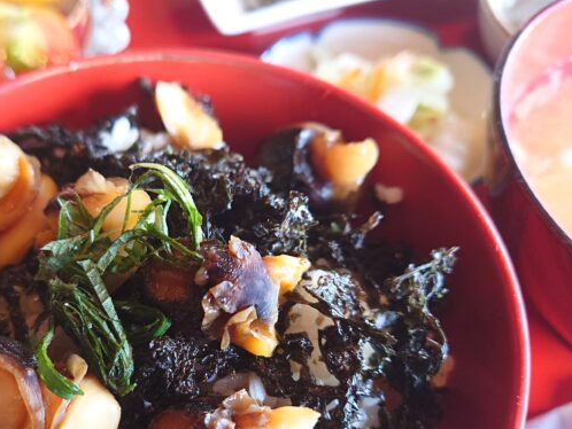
Checking: how far is the cooked turban shell meat located at (13, 423) from the white bowl with cabbage located at (402, 82)? Tell me briefly.
Answer:
Close to 168 mm.
Checking: how far is the small white plate located at (391, 45) from the point at (255, 421)? Tell me briefly.
Answer:
Close to 177 mm.
Checking: how far is the point at (389, 185) from the point at (561, 384)? Tell me briefly.
Answer:
Close to 69 mm.
closer one? the cooked turban shell meat located at (13, 423) / the white bowl with cabbage located at (402, 82)
Answer in a sentence.
Answer:
That's the cooked turban shell meat.
